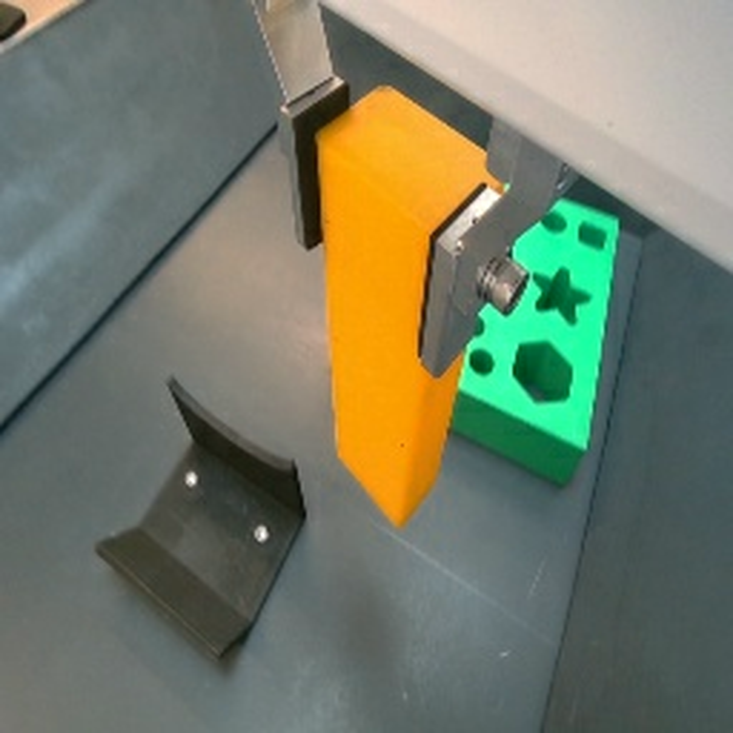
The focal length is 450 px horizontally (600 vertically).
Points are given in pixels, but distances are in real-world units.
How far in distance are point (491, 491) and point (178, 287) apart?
371 millimetres

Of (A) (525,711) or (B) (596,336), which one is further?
(B) (596,336)

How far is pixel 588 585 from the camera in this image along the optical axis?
13.16 inches

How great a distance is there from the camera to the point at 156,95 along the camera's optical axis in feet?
1.79

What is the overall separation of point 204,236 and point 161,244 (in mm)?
50

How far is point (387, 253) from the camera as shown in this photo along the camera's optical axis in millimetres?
137

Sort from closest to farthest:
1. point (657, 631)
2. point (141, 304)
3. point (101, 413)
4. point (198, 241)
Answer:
1. point (657, 631)
2. point (101, 413)
3. point (141, 304)
4. point (198, 241)

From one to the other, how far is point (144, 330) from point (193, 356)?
2.56 inches

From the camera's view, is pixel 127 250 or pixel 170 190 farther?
pixel 170 190

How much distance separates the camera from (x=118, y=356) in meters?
0.46

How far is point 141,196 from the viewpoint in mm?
520

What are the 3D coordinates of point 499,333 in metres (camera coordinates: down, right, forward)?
(-0.022, 0.128, 0.403)

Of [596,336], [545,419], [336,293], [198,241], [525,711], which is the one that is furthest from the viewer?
[198,241]

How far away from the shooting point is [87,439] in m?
0.42

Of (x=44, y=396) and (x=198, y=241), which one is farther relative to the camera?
(x=198, y=241)

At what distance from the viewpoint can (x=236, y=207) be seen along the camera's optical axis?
1.859ft

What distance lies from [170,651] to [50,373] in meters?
0.26

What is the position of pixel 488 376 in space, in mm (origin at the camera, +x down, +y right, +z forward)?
(6, 111, 382)

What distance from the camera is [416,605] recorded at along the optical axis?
34.7 centimetres

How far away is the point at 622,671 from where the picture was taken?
0.938ft

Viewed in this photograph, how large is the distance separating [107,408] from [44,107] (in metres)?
0.26

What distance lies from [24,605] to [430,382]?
37.3 cm

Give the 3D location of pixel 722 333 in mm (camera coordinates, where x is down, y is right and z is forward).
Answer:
(-21, 307, 373)
